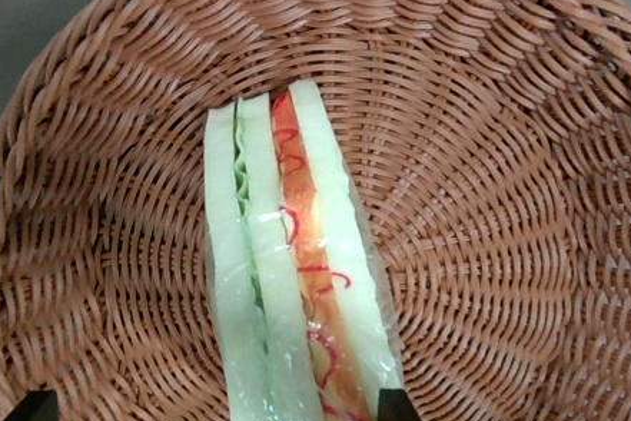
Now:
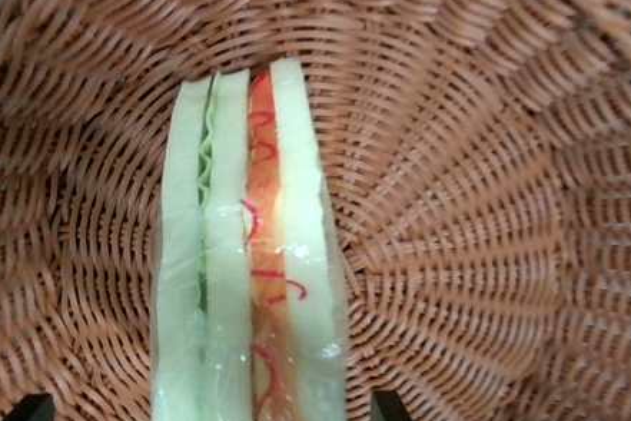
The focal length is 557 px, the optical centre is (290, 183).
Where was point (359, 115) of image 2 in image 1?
[371, 126]
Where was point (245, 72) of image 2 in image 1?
[265, 96]
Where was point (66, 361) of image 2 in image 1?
[115, 382]
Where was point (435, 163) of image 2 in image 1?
[445, 164]
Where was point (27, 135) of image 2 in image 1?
[71, 169]
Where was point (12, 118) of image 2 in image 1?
[58, 154]
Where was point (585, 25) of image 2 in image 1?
[566, 26]
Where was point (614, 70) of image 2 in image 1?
[597, 64]
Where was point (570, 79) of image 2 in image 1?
[558, 76]
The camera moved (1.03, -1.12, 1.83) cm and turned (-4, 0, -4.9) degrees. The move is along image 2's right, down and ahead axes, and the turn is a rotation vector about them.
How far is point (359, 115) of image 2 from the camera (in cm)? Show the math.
In image 1: (371, 126)
Lens distortion: small
Without the rotation = (371, 126) rotated by (4, 0, 4.9) degrees = (378, 94)
Parallax in y = 94 - 115 = -21 px
Pixels from centre = 94 - 183 = -89 px
Depth = (focal length * move down - pixels from centre * move ahead) / parallax = (557 * (-1.12) - (-89) * 1.83) / (-21) = (-623.84 - (-162.87)) / (-21) = -460.97 / (-21) = 22.0 cm
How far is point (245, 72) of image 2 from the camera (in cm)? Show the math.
In image 1: (265, 96)
Lens distortion: small
Without the rotation = (265, 96) rotated by (4, 0, 4.9) degrees = (274, 54)
Parallax in x = 274 - 245 = 29 px
Pixels from centre = 274 - 290 = -16 px
Depth = (focal length * move right - pixels from centre * move ahead) / parallax = (557 * 1.03 - (-16) * 1.83) / 29 = (573.71 - (-29.28)) / 29 = 602.99 / 29 = 20.8 cm
